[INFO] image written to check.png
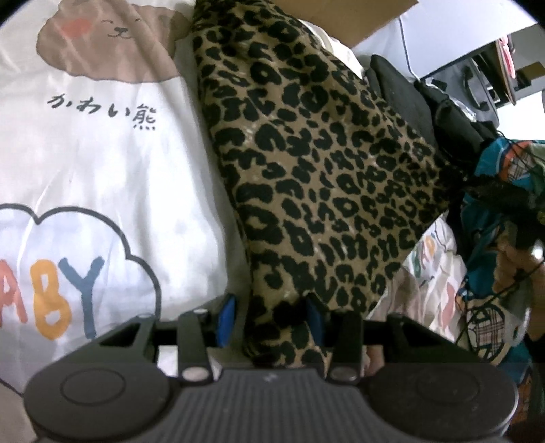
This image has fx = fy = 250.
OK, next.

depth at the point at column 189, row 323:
8.7 cm
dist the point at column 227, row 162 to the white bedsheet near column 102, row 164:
7.4 cm
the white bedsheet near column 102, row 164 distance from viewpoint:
11.3 cm
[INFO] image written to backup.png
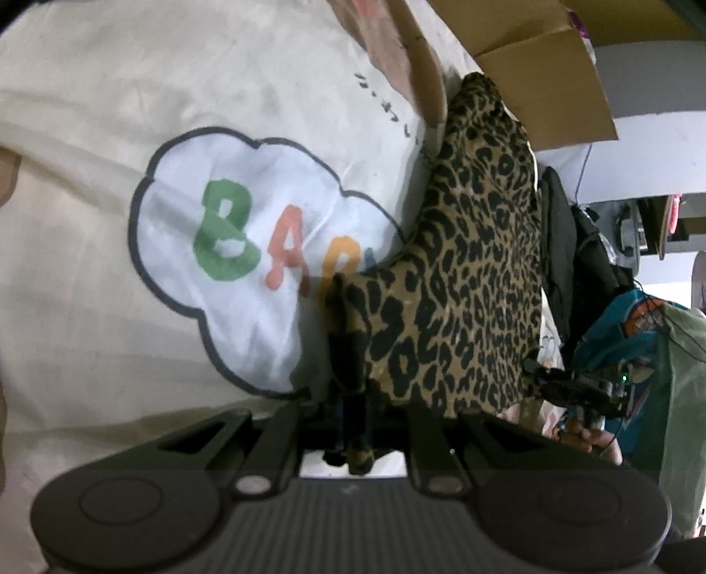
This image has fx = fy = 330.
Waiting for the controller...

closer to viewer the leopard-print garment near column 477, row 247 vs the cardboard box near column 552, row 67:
the leopard-print garment
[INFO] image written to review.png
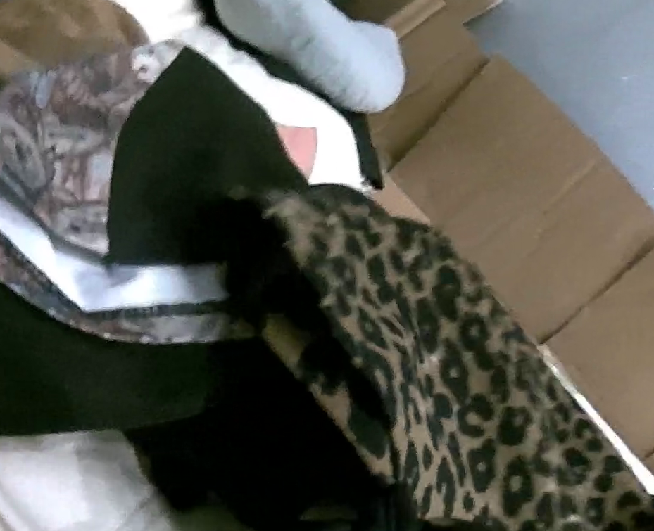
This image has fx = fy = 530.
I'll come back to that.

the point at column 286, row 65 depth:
41.8 cm
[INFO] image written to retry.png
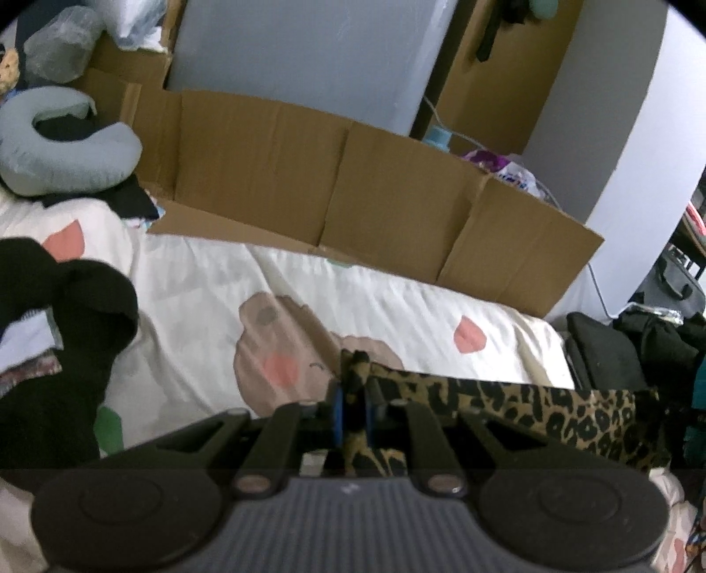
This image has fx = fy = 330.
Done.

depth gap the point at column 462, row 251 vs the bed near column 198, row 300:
15.4 cm
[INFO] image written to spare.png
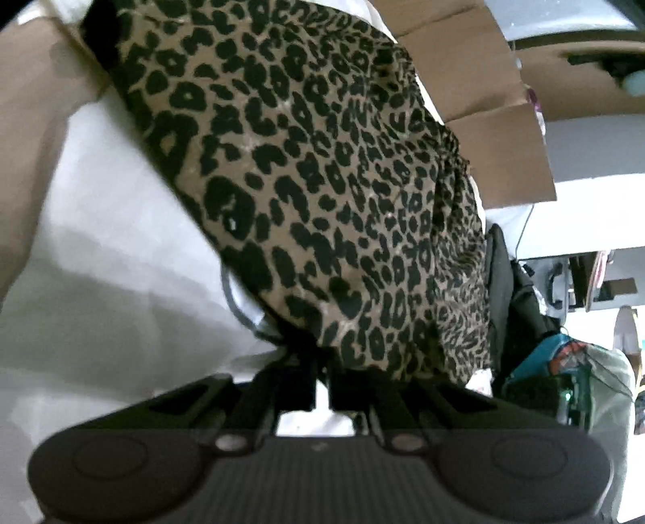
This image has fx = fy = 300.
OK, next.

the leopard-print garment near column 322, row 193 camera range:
18.6 cm
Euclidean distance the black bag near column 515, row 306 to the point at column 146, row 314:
73.0 cm
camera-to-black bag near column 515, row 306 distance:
60.6 cm
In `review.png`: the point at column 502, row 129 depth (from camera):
55.8 cm
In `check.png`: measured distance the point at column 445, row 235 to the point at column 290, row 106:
32.3 cm
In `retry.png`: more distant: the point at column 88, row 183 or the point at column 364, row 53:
the point at column 364, row 53
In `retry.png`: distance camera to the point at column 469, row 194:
44.2 cm
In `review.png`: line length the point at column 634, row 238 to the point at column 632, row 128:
12.8 cm
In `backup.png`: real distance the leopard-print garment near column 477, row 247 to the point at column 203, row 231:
21.6 cm
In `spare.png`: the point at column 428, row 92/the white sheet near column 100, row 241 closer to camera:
the white sheet near column 100, row 241
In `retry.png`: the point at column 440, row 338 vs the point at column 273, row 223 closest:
the point at column 440, row 338
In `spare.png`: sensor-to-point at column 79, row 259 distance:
8.7 cm
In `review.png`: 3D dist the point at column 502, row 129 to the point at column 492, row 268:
16.7 cm
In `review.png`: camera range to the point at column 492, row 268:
60.1 cm
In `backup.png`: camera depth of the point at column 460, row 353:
23.1 cm
